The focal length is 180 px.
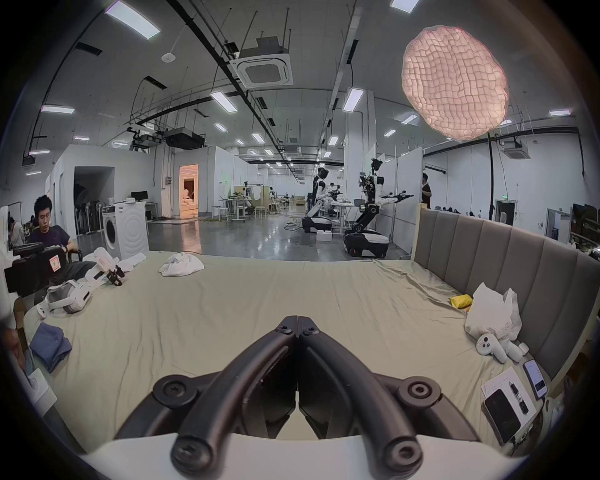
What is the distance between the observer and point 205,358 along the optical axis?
1.044 ft

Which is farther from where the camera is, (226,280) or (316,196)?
(316,196)

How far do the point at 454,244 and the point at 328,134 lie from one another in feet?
23.12

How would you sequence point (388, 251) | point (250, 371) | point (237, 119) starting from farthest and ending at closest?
point (237, 119) → point (388, 251) → point (250, 371)

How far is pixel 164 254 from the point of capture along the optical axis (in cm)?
97.3

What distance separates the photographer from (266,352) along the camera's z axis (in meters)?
0.07

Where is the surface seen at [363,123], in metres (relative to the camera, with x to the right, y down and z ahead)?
(2.163, -3.999, 5.001)

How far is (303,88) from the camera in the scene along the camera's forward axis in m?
4.53

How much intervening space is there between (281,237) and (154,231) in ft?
12.74

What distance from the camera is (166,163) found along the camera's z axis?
212.55 inches

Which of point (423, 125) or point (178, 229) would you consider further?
point (423, 125)

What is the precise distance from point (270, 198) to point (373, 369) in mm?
6716

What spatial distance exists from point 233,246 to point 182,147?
18.664ft

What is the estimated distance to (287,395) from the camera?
0.07 metres

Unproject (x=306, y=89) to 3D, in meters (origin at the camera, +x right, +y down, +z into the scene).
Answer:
(0.220, -5.096, 4.594)

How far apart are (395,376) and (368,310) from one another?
0.903 ft

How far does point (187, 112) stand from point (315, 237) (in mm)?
6638

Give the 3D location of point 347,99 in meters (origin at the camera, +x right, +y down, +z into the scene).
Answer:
(1.151, -3.404, 3.297)

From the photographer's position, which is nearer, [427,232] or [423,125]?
[427,232]

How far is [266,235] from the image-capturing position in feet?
12.86

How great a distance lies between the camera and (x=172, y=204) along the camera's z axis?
606.5 centimetres

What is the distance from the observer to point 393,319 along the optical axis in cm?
48.5

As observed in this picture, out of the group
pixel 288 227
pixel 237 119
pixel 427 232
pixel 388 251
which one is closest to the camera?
pixel 427 232
